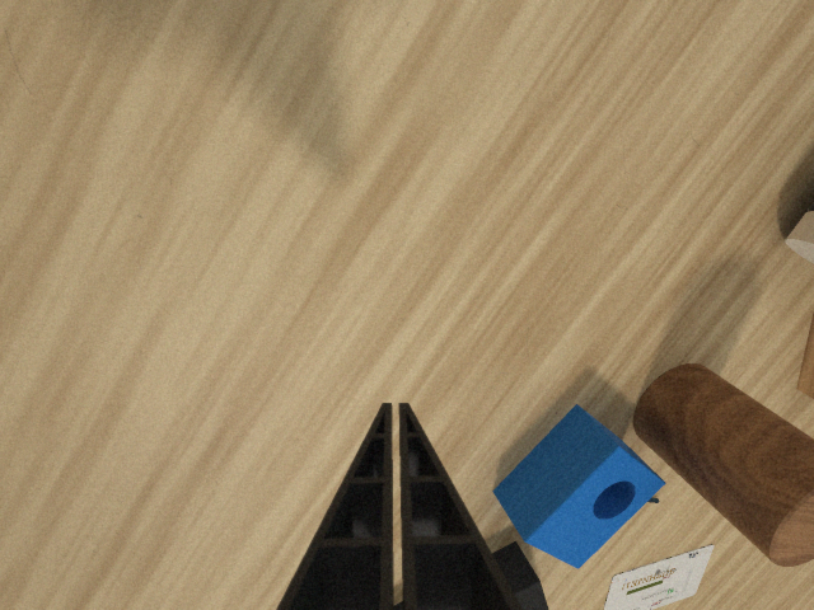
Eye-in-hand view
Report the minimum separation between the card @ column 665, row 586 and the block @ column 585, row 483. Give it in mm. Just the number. 96
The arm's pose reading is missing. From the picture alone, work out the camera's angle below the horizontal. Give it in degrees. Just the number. 58
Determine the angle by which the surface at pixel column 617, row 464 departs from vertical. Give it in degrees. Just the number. 90
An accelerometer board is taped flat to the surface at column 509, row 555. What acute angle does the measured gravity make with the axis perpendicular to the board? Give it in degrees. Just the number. 90
